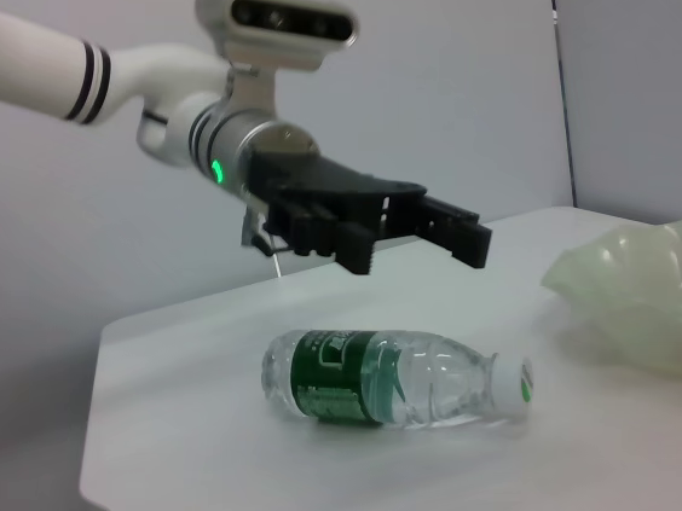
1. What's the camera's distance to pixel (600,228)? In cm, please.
I'd say 82.1 cm.
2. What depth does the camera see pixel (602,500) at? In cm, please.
Depth: 36.0 cm.
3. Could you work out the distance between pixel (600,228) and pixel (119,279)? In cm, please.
About 55.2 cm.
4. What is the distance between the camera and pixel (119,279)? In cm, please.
85.8 cm.
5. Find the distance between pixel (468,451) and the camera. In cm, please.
I'd say 42.6 cm.
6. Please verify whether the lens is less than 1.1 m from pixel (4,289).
Yes
